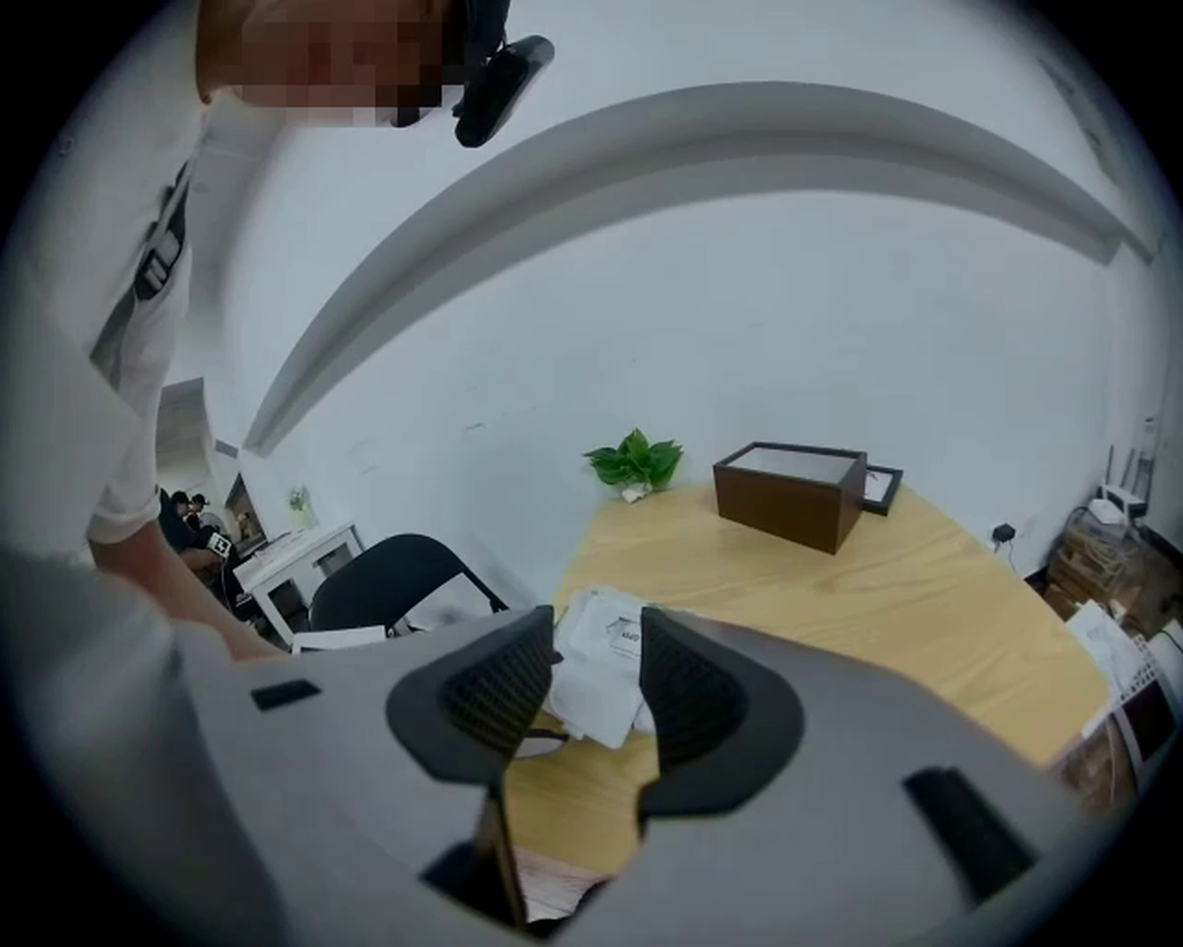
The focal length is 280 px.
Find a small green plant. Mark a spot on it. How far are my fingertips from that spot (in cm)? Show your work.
Where the fingertips would meet: at (579, 602), depth ≈ 10.7 cm
Small green plant: at (636, 459), depth ≈ 59.0 cm
Ahead = object depth - fingertip depth = 59.0 - 10.7 = 48.3 cm
Right of the fingertips ≈ 9.2 cm
Down from the fingertips ≈ -7.7 cm
Distance = √(ahead² + right² + down²) = √(48.3² + 9.2² + (-7.7)²) = 49.8 cm
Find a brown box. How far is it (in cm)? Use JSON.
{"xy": [790, 494], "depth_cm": 33.1}
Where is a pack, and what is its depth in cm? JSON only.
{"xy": [601, 648], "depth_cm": 23.9}
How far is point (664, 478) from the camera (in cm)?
60.9
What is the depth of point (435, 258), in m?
0.592
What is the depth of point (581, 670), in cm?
22.8
